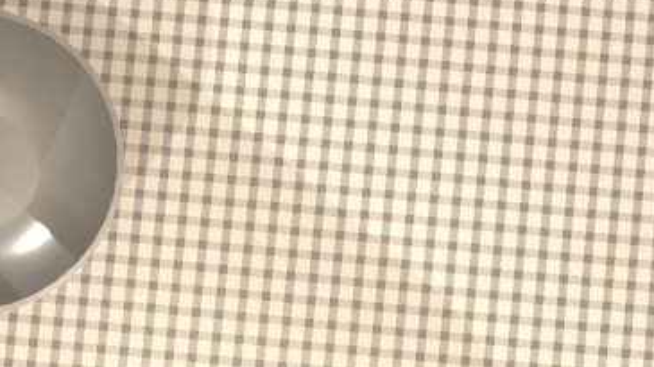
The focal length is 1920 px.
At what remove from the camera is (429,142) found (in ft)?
3.154

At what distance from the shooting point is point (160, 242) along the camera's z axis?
3.113 ft

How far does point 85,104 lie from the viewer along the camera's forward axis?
3.046 feet

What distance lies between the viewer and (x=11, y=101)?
3.107 feet

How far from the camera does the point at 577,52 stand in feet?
3.182

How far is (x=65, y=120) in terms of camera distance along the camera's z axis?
3.086 ft

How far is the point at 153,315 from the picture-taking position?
3.100 ft
